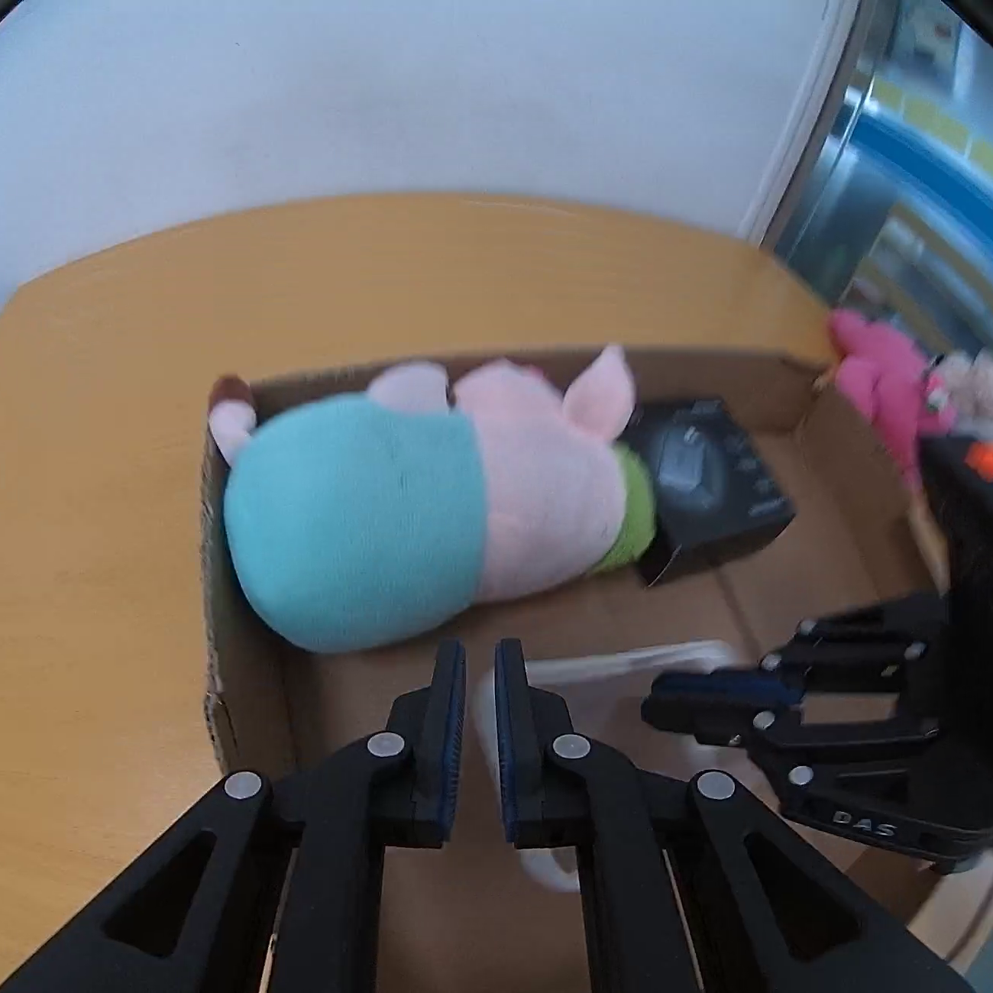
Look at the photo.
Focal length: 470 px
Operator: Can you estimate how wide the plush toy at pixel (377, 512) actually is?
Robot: Approximately 101 mm.
